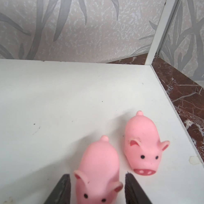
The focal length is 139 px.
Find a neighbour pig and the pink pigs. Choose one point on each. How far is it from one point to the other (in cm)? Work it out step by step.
Neighbour pig: pixel (142, 148), depth ≈ 11.0 cm
Pink pigs: pixel (98, 172), depth ≈ 9.4 cm
Gap in the image plane ≈ 3.6 cm
Depth gap = 11.0 − 9.4 = 1.6 cm
Total distance = √(gap in the image plane² + depth gap²) = √(3.6² + 1.6²) = 3.9 cm
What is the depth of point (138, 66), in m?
0.23
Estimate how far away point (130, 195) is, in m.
0.08
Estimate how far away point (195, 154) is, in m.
0.14
